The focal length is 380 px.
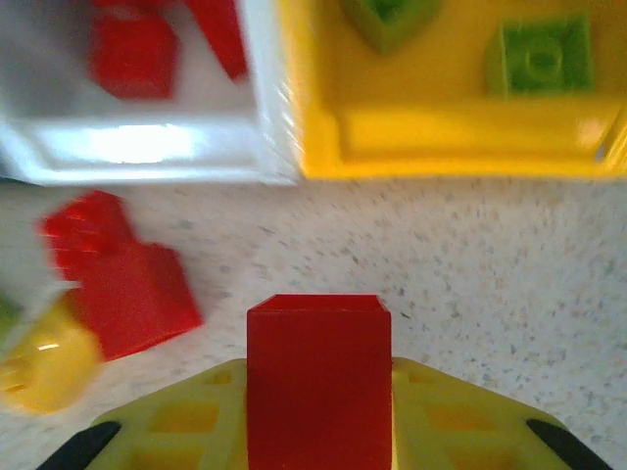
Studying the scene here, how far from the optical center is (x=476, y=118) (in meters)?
0.125

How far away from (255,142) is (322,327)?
8.1 centimetres

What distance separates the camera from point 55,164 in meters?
0.155

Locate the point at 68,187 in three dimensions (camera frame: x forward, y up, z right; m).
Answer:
(0.195, 0.026, -0.127)

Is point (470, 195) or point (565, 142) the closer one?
point (565, 142)

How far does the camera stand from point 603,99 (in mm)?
120

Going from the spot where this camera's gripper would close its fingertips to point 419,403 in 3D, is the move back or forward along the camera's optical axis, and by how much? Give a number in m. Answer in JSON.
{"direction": "back", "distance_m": 0.025}

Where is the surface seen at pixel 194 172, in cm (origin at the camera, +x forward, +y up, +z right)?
(15.0, 2.6, -4.7)

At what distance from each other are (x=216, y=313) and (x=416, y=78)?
5.52 inches

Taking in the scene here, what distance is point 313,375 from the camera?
0.270 feet

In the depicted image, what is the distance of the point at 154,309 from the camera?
0.147m

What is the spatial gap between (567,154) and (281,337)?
0.115 metres

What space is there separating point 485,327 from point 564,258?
0.044 m

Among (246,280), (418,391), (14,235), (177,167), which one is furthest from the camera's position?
(14,235)

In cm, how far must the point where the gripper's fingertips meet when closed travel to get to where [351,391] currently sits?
1.3

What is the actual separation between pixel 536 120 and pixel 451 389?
0.096m

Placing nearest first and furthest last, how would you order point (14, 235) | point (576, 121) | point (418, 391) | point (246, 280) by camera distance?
point (418, 391) < point (576, 121) < point (246, 280) < point (14, 235)

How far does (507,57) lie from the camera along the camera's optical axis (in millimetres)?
147

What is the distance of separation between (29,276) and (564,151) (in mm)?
243

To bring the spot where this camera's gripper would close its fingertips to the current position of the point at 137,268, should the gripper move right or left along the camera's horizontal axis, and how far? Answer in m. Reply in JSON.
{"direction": "left", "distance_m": 0.071}

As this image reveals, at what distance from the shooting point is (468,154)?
0.133 m

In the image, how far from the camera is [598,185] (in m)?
0.159

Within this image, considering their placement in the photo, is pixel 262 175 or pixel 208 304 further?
pixel 208 304

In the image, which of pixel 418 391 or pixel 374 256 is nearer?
pixel 418 391

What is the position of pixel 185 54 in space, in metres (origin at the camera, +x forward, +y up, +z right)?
(0.190, 0.092, -0.065)

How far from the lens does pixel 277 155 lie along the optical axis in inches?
5.47

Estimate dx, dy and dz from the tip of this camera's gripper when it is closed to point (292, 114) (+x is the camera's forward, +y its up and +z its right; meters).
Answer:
(0.033, 0.076, -0.009)
